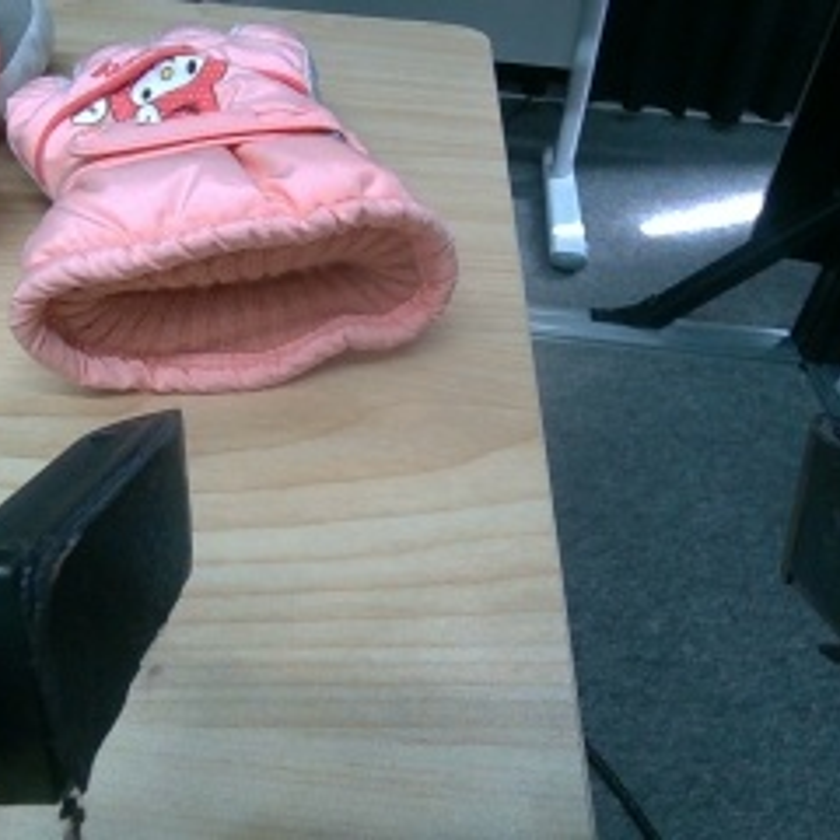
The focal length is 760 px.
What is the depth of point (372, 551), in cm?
15.5
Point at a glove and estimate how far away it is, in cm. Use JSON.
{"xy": [236, 253], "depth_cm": 16.3}
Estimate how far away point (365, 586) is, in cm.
14.9
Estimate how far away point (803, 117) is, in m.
1.108
